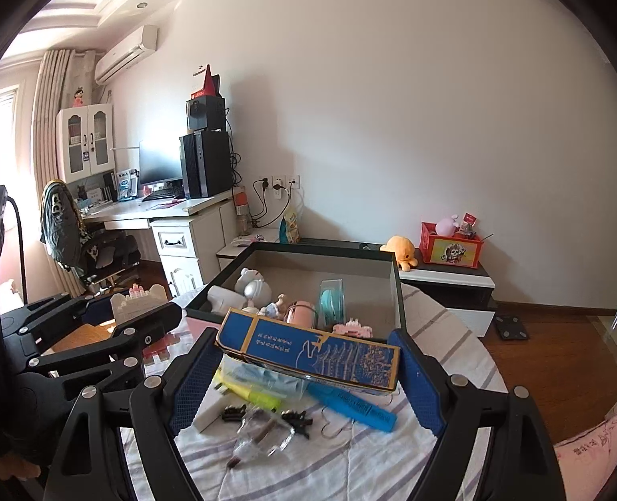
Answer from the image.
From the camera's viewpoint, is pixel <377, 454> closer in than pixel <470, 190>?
yes
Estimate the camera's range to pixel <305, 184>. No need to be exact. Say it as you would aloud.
one hundred forty-one centimetres
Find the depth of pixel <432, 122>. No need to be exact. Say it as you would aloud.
one hundred ten centimetres
